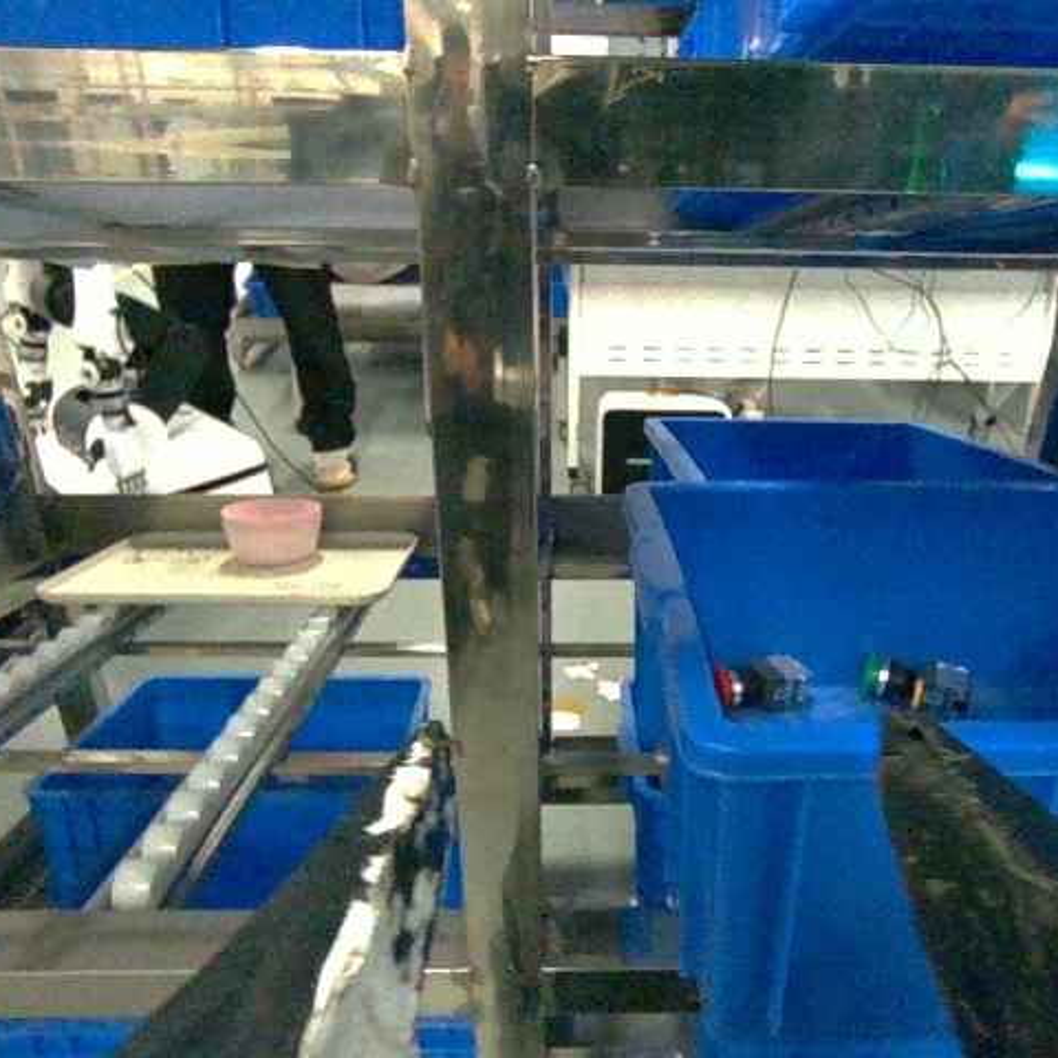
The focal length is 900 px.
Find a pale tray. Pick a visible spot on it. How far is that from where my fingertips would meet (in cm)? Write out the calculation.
Where the fingertips would meet: pixel (671, 748), depth: about 10.0 cm
Pale tray: pixel (159, 567), depth: about 102.3 cm
Forward = object depth - fingertip depth = 102.3 - 10.0 = 92.3 cm
Right of the fingertips: about -50.6 cm
Down from the fingertips: about 0.2 cm
Straight-line distance = sqrt(forward^2 + right^2 + down^2) = sqrt(92.3^2 + (-50.6)^2 + 0.2^2) = 105.3 cm
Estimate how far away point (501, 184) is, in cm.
27.4
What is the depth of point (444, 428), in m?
0.311
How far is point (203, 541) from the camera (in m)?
1.125
